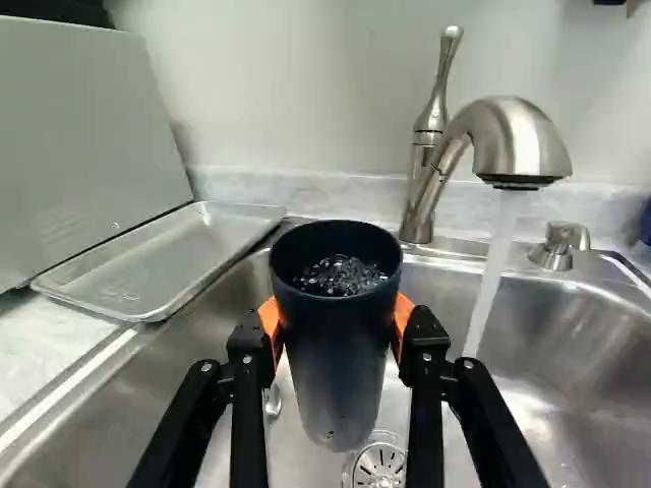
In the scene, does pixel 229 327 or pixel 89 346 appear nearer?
pixel 89 346

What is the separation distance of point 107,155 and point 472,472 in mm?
711

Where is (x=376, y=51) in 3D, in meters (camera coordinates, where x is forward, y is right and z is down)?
(0.378, 0.065, -0.321)

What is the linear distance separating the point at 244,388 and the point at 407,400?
1.237 ft

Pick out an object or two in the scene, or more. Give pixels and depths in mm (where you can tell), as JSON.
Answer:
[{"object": "shallow tray", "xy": [154, 270], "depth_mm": 376}, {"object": "faucet", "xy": [515, 137], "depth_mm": 144}, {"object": "sink", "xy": [550, 352], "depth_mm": 353}, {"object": "drain strainer", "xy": [379, 465], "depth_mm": 338}, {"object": "dark cup", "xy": [330, 356]}]

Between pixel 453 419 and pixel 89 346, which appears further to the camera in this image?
pixel 453 419

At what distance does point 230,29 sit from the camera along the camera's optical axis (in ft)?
1.36

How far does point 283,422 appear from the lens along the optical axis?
0.38 metres

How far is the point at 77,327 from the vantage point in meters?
0.28

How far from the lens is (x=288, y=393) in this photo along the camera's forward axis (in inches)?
16.33

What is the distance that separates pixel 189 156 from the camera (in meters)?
0.57

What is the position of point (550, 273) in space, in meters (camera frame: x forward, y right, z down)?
(0.341, 0.305, 0.026)

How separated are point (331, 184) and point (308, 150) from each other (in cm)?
8.1

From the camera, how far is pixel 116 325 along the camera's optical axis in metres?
0.28

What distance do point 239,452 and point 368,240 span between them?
117 mm

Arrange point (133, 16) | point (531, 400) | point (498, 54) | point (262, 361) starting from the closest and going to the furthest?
point (262, 361), point (498, 54), point (531, 400), point (133, 16)

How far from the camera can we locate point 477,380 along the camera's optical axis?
0.11m

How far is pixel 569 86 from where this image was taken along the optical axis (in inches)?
13.26
